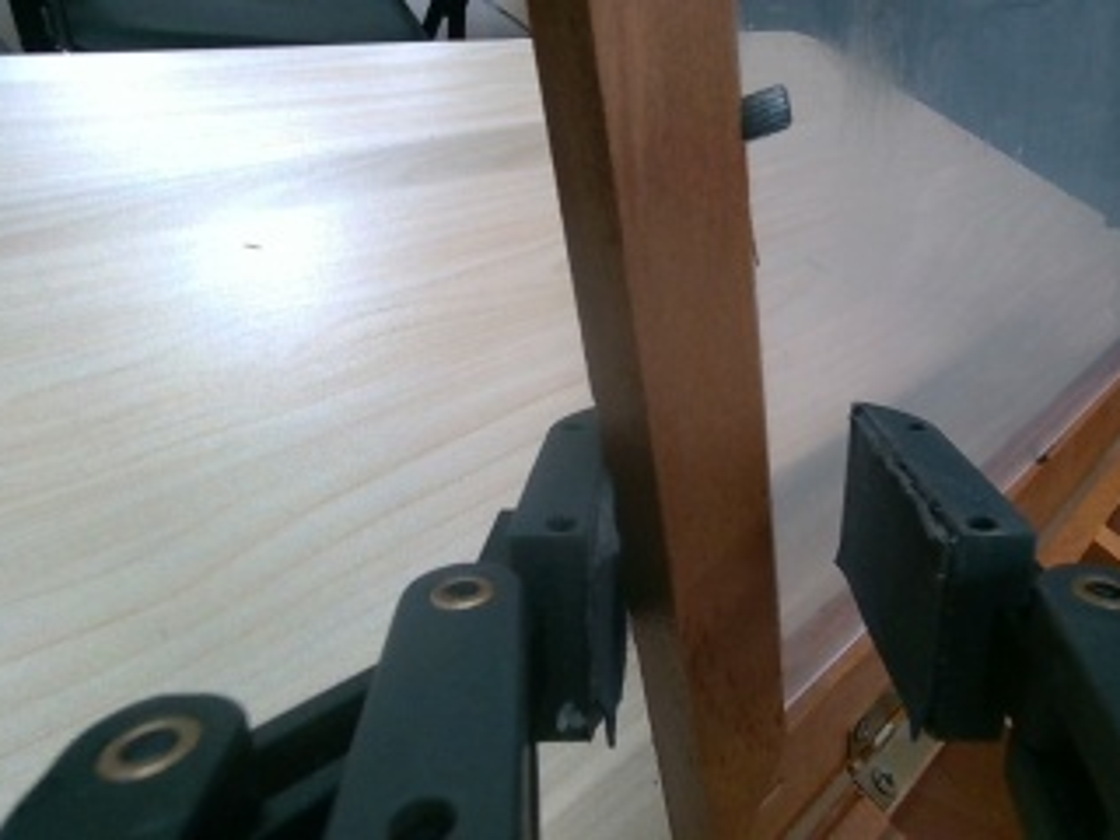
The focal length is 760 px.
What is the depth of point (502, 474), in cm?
20.7
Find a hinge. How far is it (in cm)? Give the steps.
Position in the image: (890, 757)
Edges: (858, 723), (915, 780)
Size in the image = sqrt((915 - 858)**2 + (780 - 723)**2) = 81 px
Real size ~ 1.1 cm
Distance = focal length * real size / size in the image = 760 * 1.1 / 81 = 10.3 cm
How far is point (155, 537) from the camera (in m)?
0.168
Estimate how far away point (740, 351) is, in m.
0.075
